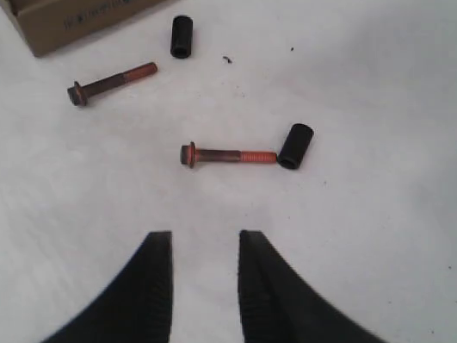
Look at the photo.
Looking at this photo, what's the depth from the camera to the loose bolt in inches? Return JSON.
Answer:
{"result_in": 12}
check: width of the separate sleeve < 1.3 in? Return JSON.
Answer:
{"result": true}
